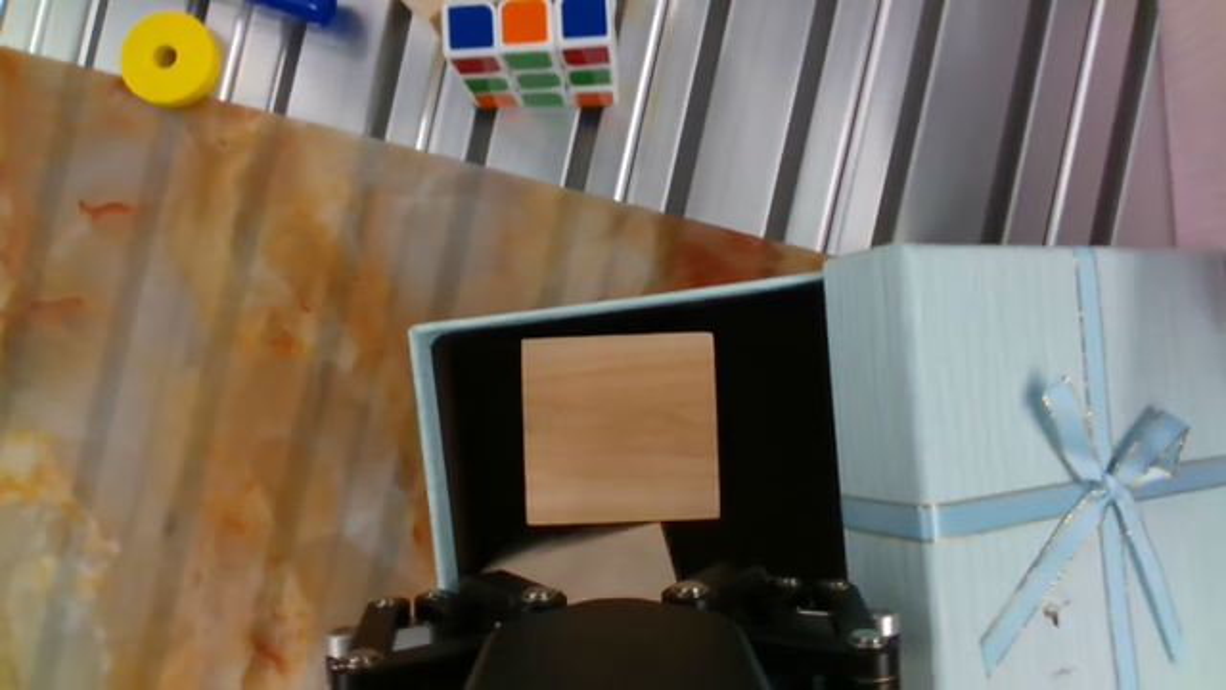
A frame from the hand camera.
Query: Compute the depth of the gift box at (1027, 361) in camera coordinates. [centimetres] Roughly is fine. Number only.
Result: 25
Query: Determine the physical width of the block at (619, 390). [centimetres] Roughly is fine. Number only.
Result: 6
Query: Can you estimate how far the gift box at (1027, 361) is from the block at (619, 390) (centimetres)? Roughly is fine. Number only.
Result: 12
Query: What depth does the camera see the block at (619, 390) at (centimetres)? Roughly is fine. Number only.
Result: 27
